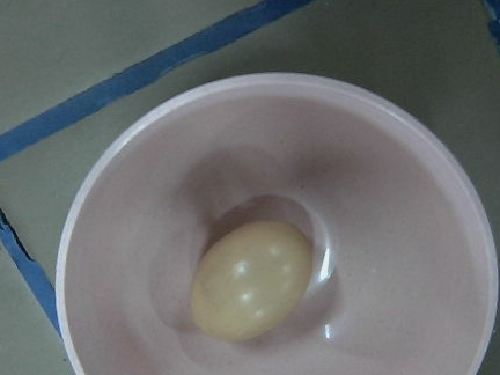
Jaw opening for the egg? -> 5.6 centimeters
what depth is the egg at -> 21.2 centimeters
